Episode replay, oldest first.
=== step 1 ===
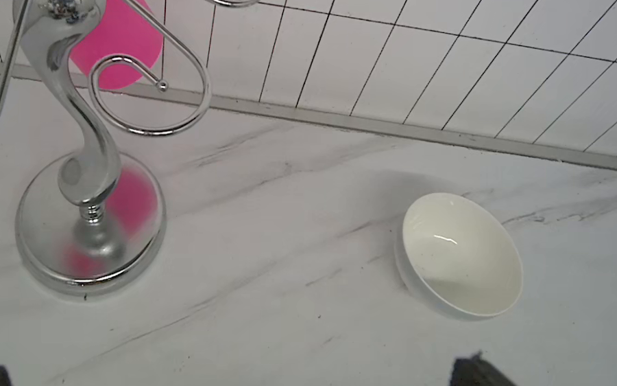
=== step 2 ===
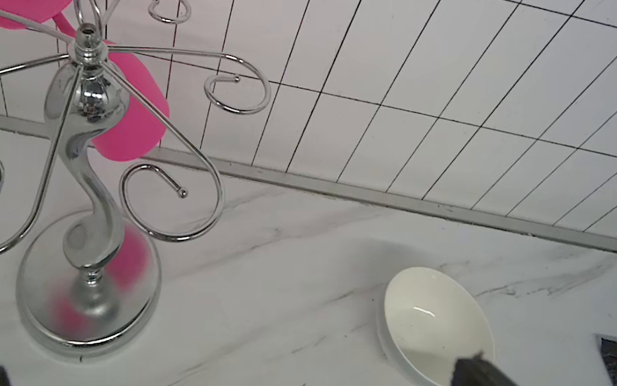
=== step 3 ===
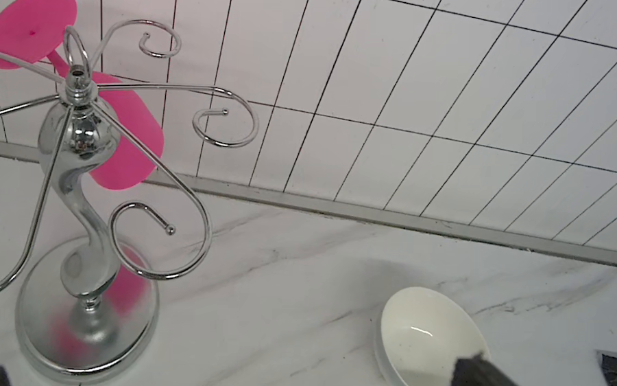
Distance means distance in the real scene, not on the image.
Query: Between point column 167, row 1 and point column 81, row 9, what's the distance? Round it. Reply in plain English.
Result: The distance from point column 167, row 1 to point column 81, row 9 is 10 cm.
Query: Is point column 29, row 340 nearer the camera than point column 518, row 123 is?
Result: Yes.
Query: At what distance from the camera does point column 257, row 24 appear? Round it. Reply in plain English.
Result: Point column 257, row 24 has a depth from the camera of 47 cm.
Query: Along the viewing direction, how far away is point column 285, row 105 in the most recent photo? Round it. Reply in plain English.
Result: The z-distance from the camera to point column 285, row 105 in the most recent photo is 56 cm.
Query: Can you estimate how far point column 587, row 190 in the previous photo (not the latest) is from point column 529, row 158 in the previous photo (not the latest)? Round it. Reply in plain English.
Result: The distance separating point column 529, row 158 in the previous photo (not the latest) and point column 587, row 190 in the previous photo (not the latest) is roughly 12 cm.
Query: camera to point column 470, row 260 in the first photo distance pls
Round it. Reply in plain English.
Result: Relative to the camera, point column 470, row 260 in the first photo sits at a depth of 55 cm.
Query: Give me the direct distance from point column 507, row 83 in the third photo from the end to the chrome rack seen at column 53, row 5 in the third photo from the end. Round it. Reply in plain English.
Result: The real-world distance between point column 507, row 83 in the third photo from the end and the chrome rack seen at column 53, row 5 in the third photo from the end is approximately 56 cm.
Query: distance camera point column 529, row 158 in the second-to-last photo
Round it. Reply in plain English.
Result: Point column 529, row 158 in the second-to-last photo sits 69 cm from the camera.
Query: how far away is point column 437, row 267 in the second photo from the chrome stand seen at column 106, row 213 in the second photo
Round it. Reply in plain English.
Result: The Euclidean distance from the chrome stand seen at column 106, row 213 in the second photo to point column 437, row 267 in the second photo measures 44 cm.
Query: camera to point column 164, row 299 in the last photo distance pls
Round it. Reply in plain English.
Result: Relative to the camera, point column 164, row 299 in the last photo sits at a depth of 52 cm.
